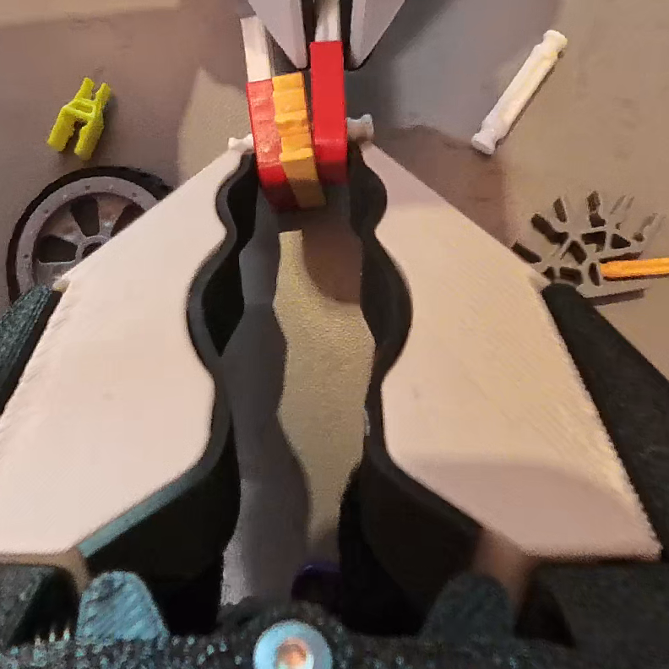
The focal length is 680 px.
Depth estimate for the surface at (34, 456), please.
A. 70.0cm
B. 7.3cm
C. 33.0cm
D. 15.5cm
B. 7.3cm
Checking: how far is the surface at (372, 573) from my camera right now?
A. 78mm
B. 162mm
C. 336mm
B. 162mm
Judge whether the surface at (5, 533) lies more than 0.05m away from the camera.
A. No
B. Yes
B. Yes
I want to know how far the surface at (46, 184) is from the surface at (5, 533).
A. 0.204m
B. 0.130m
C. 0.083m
B. 0.130m
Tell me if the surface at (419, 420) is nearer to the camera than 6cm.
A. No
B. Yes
A. No
